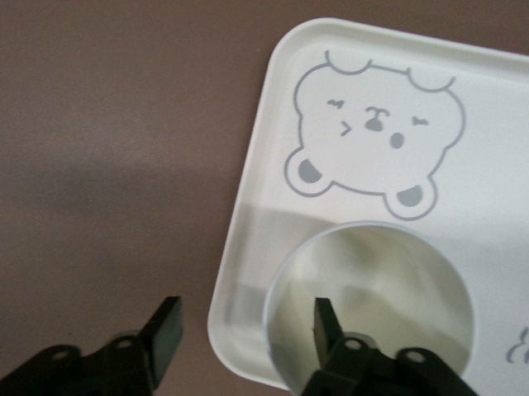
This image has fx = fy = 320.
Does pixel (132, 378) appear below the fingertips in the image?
yes

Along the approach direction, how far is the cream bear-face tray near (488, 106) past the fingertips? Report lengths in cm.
3.4 centimetres

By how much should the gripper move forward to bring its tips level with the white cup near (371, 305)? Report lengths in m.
0.027 metres

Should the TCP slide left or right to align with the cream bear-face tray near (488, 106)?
right

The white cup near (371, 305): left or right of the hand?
right

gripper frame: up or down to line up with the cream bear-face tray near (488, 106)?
up

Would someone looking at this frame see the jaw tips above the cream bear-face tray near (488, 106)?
no

